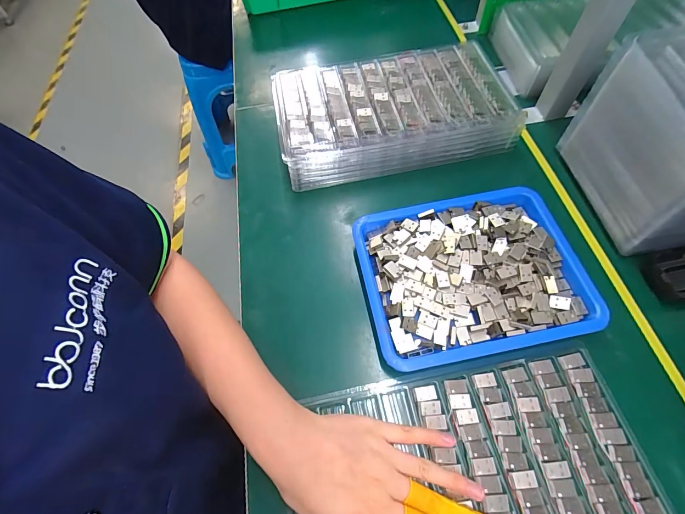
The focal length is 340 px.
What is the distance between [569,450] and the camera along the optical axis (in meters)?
0.28

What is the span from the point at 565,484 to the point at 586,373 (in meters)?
0.10

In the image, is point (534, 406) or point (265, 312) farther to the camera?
point (265, 312)

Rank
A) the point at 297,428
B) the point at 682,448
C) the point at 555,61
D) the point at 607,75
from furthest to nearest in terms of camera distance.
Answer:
1. the point at 555,61
2. the point at 607,75
3. the point at 682,448
4. the point at 297,428

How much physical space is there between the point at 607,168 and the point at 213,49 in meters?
1.15

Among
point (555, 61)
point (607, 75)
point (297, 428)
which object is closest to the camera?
point (297, 428)

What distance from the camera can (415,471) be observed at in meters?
0.27

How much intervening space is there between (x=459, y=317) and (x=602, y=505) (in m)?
0.17

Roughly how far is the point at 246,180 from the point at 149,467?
1.093 feet

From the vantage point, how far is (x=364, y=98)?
443 mm

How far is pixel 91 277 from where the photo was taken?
0.21 m

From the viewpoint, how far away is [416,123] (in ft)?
1.39

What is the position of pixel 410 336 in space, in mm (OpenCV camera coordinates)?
(67, 78, 338)

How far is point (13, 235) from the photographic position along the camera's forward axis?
171 mm

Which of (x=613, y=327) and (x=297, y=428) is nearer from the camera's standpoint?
(x=297, y=428)

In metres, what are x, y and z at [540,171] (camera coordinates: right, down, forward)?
(0.263, -0.114, 0.454)

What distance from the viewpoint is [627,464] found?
27.8 centimetres

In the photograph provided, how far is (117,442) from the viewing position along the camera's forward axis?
0.628ft

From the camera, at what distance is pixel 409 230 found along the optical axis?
37.9 centimetres

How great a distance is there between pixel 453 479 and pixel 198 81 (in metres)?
1.31

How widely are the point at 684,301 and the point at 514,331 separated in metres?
0.19

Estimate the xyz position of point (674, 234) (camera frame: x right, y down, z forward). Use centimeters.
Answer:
(32.7, -2.2, 33.8)

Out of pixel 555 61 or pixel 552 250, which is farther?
pixel 555 61
